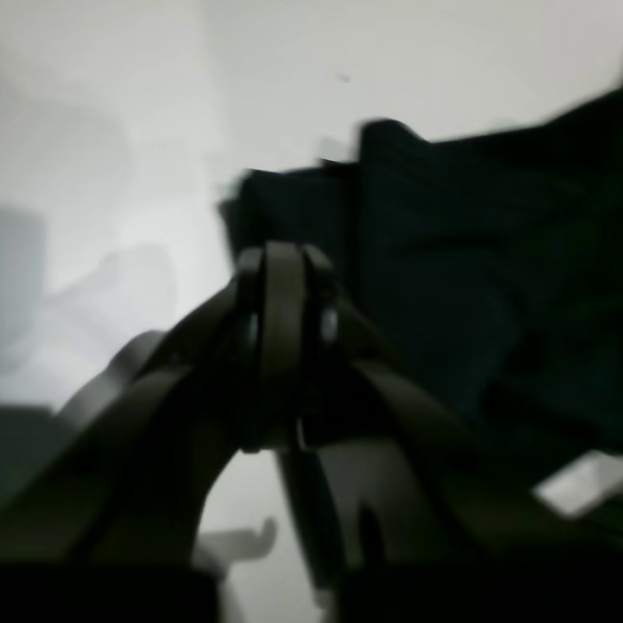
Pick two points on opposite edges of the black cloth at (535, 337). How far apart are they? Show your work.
Real size: about 20.4 cm
Edges: (470, 138), (574, 456)
Size in the image = sqrt((574 - 470)^2 + (456 - 138)^2) = 335 px
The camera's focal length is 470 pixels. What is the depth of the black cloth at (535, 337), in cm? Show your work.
Depth = focal length * real size / size in the image = 470 * 20.4 / 335 = 28.6 cm
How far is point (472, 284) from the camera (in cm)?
26.7
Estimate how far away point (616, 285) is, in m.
0.32
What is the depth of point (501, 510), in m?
0.06
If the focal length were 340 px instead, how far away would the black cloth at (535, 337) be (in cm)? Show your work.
Depth = focal length * real size / size in the image = 340 * 20.4 / 335 = 20.7 cm
